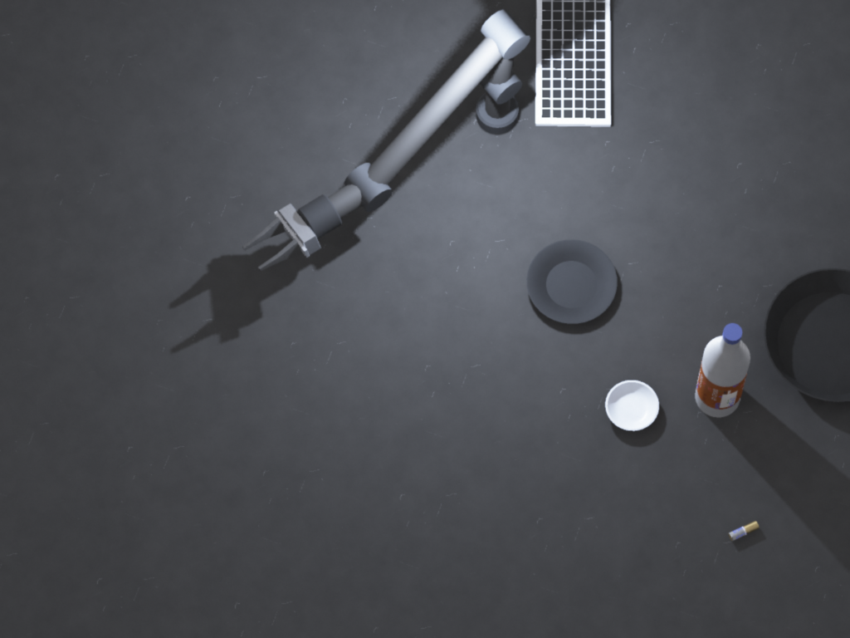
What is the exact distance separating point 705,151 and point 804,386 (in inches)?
18.17

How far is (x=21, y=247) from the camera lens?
525.4 cm

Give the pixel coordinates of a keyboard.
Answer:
(573,63)

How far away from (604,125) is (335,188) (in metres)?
0.480

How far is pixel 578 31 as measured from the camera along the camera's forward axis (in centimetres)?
537.4

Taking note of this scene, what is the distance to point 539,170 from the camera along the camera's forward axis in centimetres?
529.7

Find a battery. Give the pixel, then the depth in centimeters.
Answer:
[744, 531], 504.4 centimeters

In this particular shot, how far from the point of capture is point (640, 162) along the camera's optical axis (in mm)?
5301

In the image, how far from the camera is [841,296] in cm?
520.3

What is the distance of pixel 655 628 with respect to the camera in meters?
5.000

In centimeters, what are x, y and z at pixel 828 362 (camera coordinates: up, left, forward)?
(-7.3, -68.1, 516.0)

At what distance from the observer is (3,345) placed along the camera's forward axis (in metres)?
5.190

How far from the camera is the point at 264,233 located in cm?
513.0

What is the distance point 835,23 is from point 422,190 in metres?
0.795

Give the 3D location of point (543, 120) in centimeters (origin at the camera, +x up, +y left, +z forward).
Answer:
(34.5, -20.5, 531.6)

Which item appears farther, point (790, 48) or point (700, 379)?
point (790, 48)

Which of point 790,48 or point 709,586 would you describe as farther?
point 790,48

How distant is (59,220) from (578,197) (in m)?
0.895
